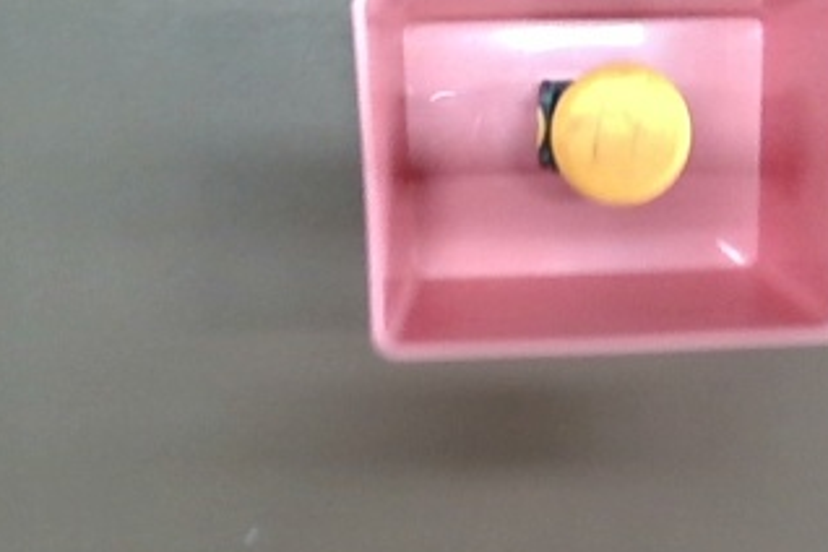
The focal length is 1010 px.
Question: Which is closer: the bin, the yellow button?
Answer: the yellow button

Question: Across, is the yellow button bigger than 20 millimeters?
Answer: yes

Question: For the log: distance between the yellow button at (621,134) and the bin at (816,162) in mm?
Answer: 82 millimeters

